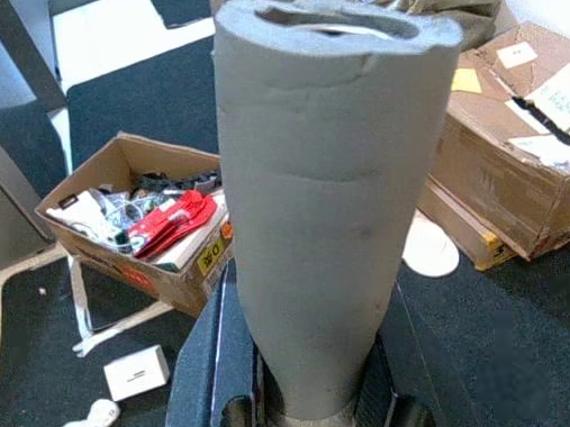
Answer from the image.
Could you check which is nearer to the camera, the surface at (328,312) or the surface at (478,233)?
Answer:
surface at (328,312)
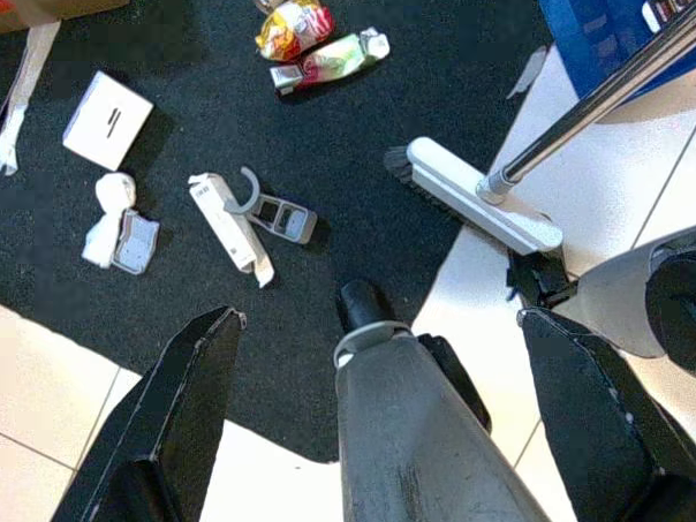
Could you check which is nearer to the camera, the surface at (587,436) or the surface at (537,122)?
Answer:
surface at (587,436)
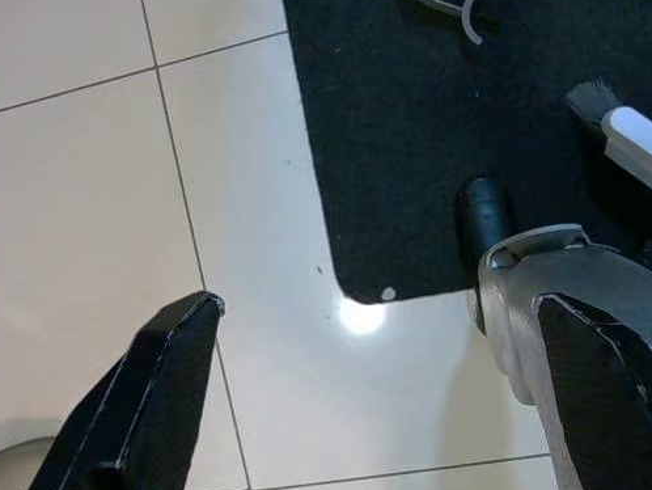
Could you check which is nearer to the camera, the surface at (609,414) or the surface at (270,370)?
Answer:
surface at (609,414)
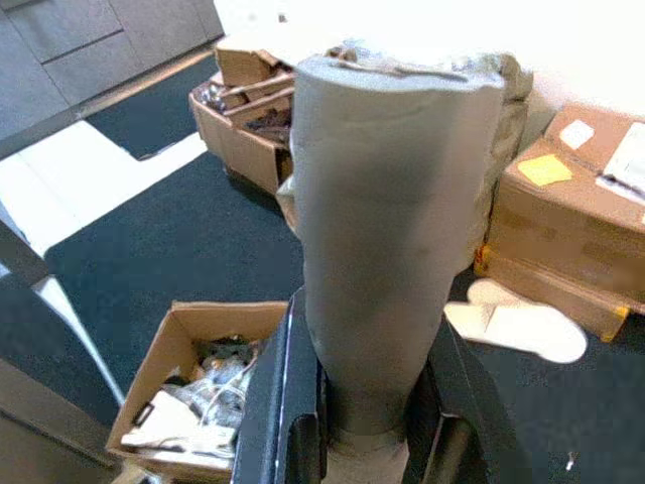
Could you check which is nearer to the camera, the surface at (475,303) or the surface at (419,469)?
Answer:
surface at (419,469)
